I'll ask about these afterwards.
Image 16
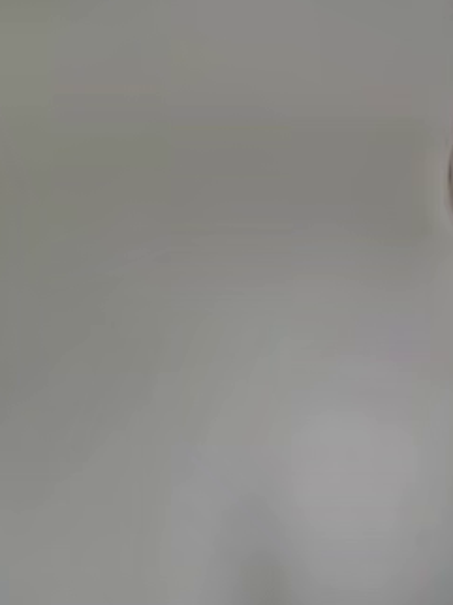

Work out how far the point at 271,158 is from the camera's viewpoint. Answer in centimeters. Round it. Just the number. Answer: 39
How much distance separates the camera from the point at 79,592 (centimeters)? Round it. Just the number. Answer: 34
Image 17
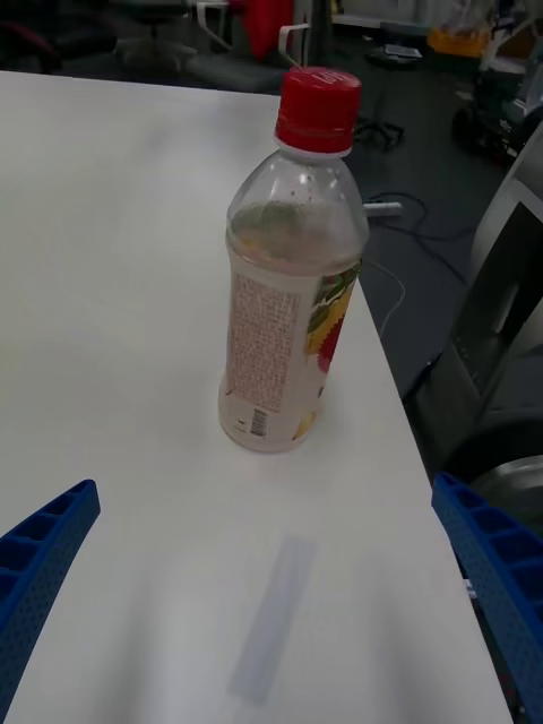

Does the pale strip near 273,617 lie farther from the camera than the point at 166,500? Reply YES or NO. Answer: NO.
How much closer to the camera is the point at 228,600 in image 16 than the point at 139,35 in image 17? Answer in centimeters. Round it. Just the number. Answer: 298
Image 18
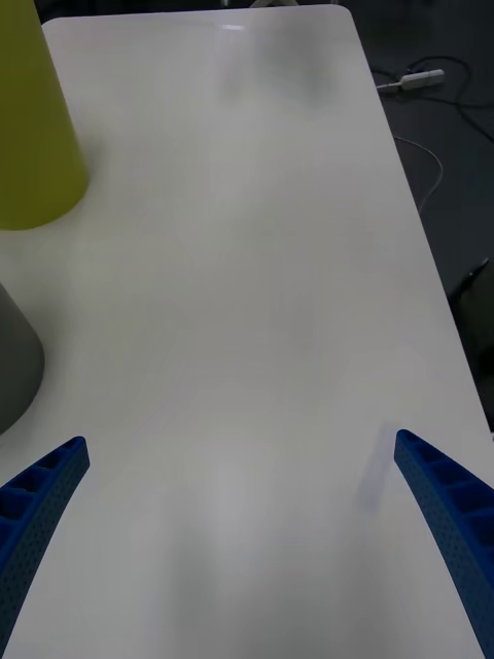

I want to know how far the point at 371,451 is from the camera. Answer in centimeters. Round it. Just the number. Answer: 36
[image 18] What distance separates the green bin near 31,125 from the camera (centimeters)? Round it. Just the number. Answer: 42
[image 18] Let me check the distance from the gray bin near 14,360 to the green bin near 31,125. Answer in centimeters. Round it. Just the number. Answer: 25
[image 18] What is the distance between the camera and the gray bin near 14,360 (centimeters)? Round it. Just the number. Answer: 36
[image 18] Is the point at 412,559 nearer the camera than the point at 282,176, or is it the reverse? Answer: point at 412,559
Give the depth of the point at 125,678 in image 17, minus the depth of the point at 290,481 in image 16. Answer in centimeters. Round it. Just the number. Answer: -13
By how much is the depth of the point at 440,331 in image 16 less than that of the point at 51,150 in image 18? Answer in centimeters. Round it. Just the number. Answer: 12
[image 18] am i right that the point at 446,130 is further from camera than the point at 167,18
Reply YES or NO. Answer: YES.
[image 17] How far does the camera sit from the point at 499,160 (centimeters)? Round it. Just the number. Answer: 288
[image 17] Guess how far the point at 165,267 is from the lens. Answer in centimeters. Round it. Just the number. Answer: 42
